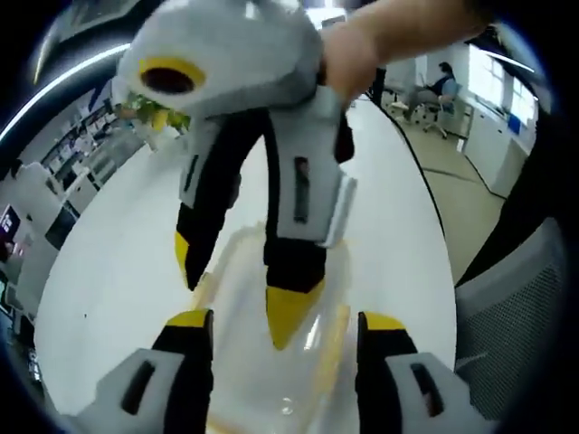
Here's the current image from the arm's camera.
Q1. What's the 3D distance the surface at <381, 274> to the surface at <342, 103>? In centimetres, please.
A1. 19 centimetres

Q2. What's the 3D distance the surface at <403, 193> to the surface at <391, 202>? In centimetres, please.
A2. 4 centimetres

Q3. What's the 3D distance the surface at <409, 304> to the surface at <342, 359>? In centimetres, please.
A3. 9 centimetres

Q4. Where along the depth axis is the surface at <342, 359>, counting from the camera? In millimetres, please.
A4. 146 millimetres

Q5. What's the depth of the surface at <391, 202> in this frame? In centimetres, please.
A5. 26 centimetres

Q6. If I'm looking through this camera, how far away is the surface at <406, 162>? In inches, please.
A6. 13 inches

